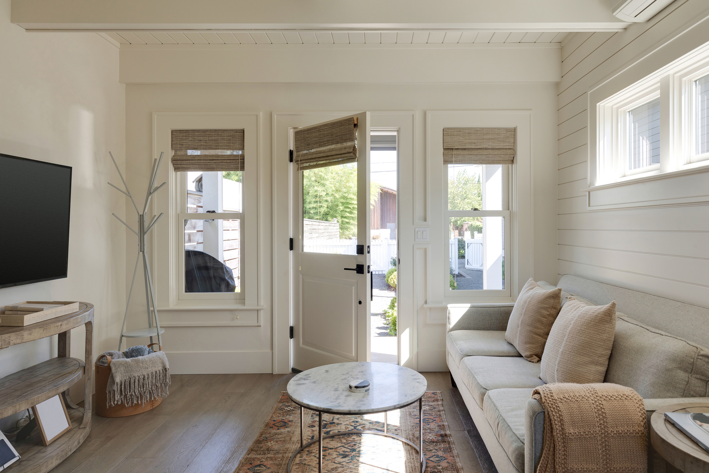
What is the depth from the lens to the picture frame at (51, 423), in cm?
226.0
